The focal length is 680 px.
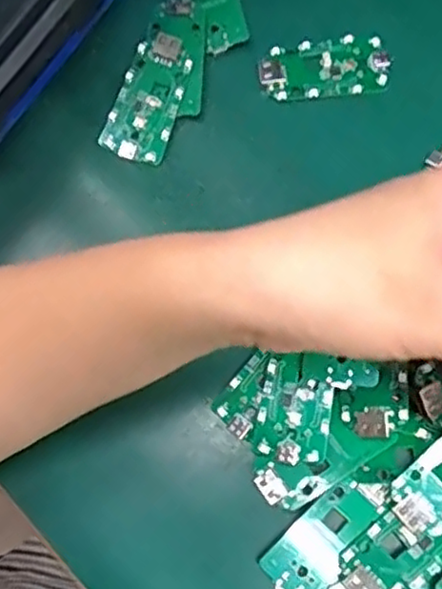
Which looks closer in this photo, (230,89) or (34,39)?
(34,39)

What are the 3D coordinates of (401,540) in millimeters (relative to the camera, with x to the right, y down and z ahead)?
(77, 104, 280)

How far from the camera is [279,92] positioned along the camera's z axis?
1.129ft

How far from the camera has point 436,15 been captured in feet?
1.142

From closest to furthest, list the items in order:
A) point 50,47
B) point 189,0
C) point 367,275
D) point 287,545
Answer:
1. point 367,275
2. point 287,545
3. point 50,47
4. point 189,0

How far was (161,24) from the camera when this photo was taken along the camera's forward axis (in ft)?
1.151

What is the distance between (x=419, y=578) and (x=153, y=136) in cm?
23.6

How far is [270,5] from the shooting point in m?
0.355

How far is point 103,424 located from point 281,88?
187mm

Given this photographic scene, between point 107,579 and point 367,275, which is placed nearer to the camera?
point 367,275

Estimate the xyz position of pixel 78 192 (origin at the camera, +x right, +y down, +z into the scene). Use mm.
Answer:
(-70, -49, 337)

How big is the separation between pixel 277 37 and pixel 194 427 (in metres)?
0.201

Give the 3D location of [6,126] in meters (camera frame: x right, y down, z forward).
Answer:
(-0.103, -0.080, 0.331)

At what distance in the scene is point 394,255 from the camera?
0.627 ft

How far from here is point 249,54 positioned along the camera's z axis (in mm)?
350

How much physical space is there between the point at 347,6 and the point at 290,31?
1.29 inches

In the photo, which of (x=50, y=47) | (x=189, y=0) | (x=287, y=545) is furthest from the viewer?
(x=189, y=0)

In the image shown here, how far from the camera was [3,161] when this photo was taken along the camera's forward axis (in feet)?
1.109

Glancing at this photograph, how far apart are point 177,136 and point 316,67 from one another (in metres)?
0.079

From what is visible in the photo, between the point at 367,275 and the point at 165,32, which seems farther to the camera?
the point at 165,32

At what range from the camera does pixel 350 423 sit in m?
0.291

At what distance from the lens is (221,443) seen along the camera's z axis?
0.987 ft

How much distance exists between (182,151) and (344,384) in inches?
5.59
